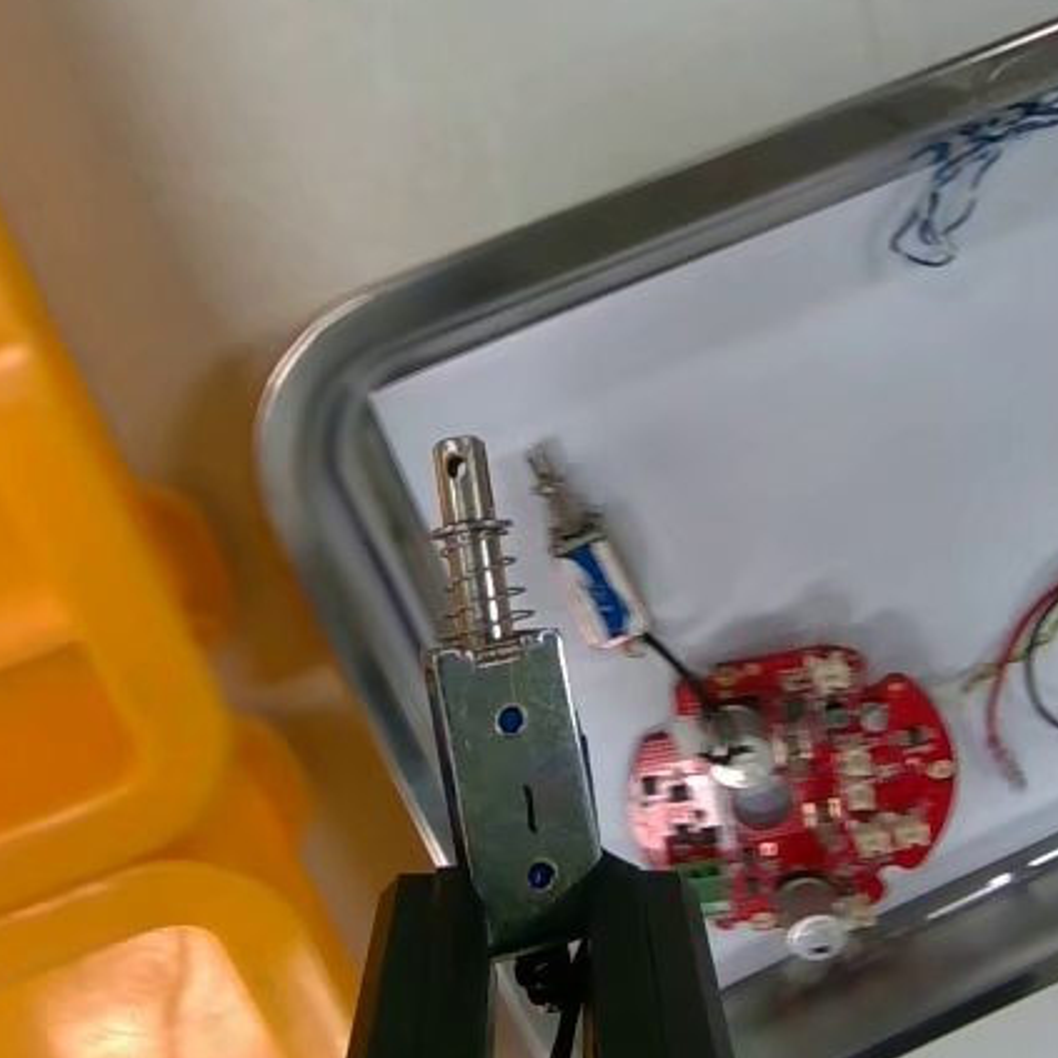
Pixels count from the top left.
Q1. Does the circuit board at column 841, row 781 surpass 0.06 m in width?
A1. Yes.

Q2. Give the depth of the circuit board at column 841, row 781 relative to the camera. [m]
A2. 0.268 m.

